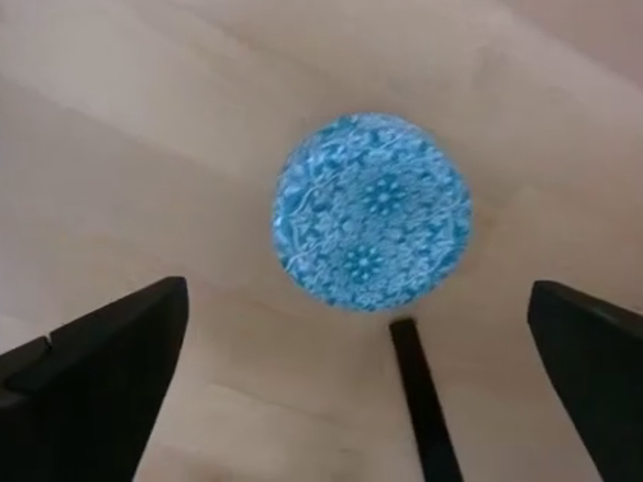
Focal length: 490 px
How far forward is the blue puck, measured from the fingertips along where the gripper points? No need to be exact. 0.04 meters.
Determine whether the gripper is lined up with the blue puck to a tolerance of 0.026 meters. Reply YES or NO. YES.
